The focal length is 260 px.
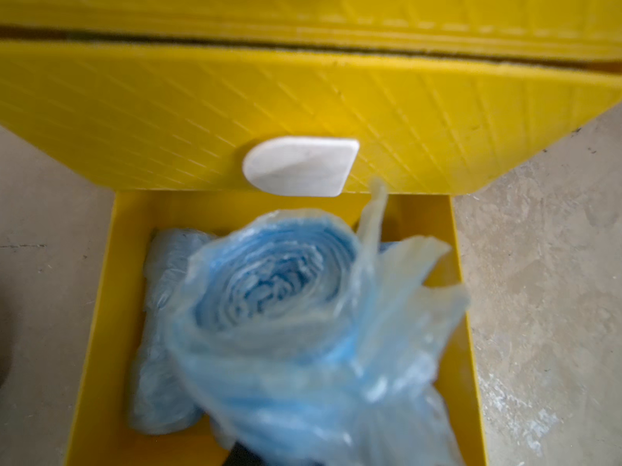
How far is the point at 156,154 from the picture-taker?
0.308ft

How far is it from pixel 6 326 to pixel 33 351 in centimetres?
2.5

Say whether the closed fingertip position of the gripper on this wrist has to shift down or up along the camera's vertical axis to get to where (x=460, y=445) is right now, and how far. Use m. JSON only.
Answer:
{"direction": "down", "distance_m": 0.052}

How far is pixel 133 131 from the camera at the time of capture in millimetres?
82

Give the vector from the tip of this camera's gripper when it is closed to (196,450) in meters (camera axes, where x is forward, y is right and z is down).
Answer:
(0.042, -0.059, 0.059)

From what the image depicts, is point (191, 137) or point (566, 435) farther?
point (566, 435)

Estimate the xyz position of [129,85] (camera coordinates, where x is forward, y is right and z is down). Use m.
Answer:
(0.066, -0.047, -0.036)

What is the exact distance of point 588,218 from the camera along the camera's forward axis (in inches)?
9.14

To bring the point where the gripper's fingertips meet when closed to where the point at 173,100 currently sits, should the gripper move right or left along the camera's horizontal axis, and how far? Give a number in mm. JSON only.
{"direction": "left", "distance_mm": 36}

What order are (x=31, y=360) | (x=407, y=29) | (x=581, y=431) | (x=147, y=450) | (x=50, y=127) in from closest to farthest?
(x=407, y=29) → (x=50, y=127) → (x=147, y=450) → (x=31, y=360) → (x=581, y=431)

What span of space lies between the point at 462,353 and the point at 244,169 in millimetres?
137

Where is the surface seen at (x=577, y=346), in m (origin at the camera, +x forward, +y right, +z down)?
(0.202, 0.201, 0.080)

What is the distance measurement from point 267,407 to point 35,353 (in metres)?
0.20

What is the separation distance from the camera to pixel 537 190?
23.5 centimetres

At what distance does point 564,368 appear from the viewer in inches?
7.74

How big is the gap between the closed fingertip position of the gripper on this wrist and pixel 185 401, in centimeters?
8.5

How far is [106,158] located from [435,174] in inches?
5.14

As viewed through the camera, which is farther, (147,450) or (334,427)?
(147,450)

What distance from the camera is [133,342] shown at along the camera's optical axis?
0.486 ft

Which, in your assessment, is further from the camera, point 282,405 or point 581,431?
point 581,431

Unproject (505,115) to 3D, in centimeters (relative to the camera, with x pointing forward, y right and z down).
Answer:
(8.0, 5.9, -3.4)

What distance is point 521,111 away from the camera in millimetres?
78

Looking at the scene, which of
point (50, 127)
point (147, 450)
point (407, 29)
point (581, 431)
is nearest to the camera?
point (407, 29)

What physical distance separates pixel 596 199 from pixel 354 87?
0.976 ft

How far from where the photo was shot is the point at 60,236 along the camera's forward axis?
0.19 meters

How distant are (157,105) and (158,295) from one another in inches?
4.33

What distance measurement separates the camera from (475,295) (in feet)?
0.67
